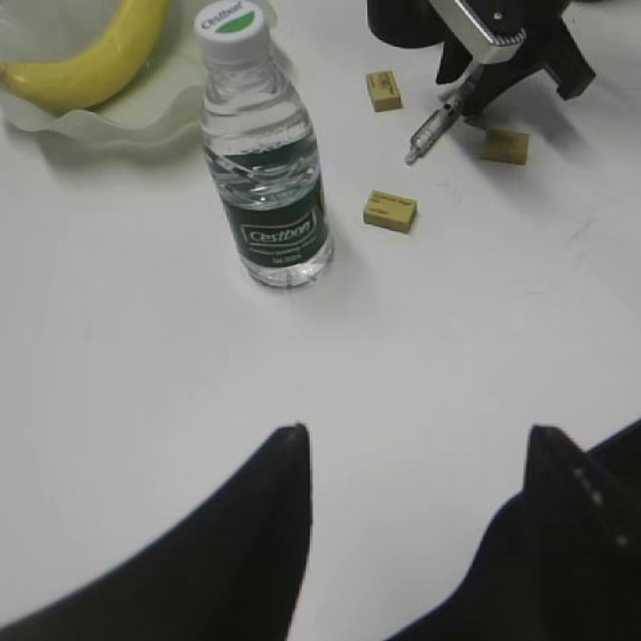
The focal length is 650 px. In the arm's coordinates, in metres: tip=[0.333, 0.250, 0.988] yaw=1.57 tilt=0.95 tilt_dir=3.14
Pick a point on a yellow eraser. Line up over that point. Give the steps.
Yellow eraser: at (393, 212)
Where the gripper would land: (402, 635)
Error right in the picture: about -0.009 m
Error up in the picture: about 0.248 m
Picture right, in the arm's axes = (cos(yaw), sin(yaw)) = (cos(1.57), sin(1.57)) = (0.001, 1.000)
Picture up, in the arm's axes = (-sin(yaw), cos(yaw)) = (-1.000, 0.001)
Move = error right * picture right + error up * picture up = -0.009 * (0.001, 1.000) + 0.248 * (-1.000, 0.001) = (-0.248, -0.009) m
Goal = tip + move = (0.333, 0.250) + (-0.248, -0.009) = (0.085, 0.241) m
Length of the move = sqrt((-0.248)^2 + (-0.009)^2) = 0.248 m
Lined up already (within 0.02 m)? 0.248 >= 0.02, so no
